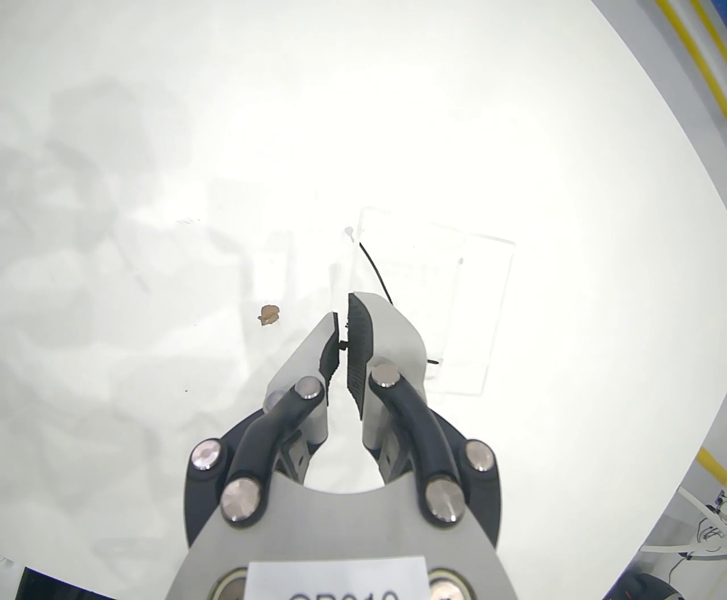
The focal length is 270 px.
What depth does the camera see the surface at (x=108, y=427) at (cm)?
15.9 cm
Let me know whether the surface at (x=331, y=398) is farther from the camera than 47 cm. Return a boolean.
false
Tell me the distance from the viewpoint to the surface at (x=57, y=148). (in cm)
13.8 cm
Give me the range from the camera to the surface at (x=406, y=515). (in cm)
5.4 cm
